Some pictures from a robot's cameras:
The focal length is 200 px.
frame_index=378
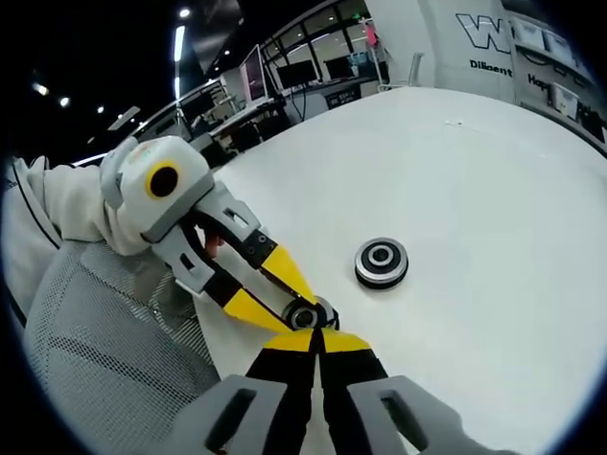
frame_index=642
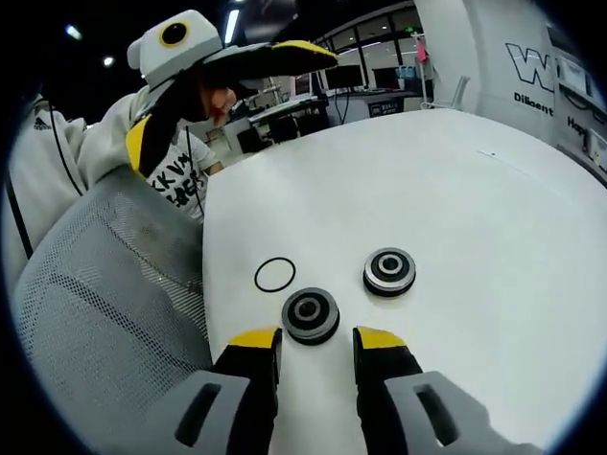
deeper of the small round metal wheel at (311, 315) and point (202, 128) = Point (202, 128)
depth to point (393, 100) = 173.9 cm
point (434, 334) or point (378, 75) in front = Point (434, 334)
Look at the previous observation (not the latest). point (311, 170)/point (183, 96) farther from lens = Point (183, 96)
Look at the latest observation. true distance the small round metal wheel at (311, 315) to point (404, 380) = 9.1 cm
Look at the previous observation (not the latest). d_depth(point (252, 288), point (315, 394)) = 9.0 cm
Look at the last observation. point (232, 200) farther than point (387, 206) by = 13.0 cm
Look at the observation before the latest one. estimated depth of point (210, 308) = 19.1 cm
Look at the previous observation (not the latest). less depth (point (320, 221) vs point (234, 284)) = Point (234, 284)
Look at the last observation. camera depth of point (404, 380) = 4.7 cm
